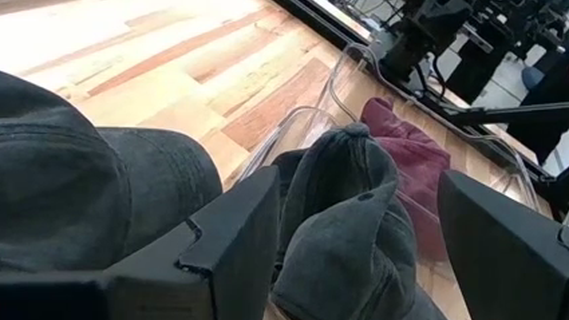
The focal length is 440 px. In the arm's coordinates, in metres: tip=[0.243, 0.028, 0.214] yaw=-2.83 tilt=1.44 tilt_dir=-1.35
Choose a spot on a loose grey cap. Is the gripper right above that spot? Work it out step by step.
Loose grey cap: at (8, 180)
Spot straight below the gripper: below the image
Gap right in the image ≈ -0.119 m
Gap up in the image ≈ 0.103 m
Image right, in the arm's axes = (cos(yaw), sin(yaw)) = (cos(-2.83), sin(-2.83)) = (-0.952, -0.307)
Image up, in the arm's axes = (-sin(yaw), cos(yaw)) = (0.307, -0.952)
Move = gap right × image right + gap up × image up = -0.119 × (-0.952, -0.307) + 0.103 × (0.307, -0.952) = (0.145, -0.062) m
Goal = tip + move = (0.243, 0.028) + (0.145, -0.062) = (0.388, -0.034) m
Distance to move = √(0.145² + (-0.062)²) = 0.158 m
Lined up (within 0.02 m)? 0.158 ≥ 0.02, so no
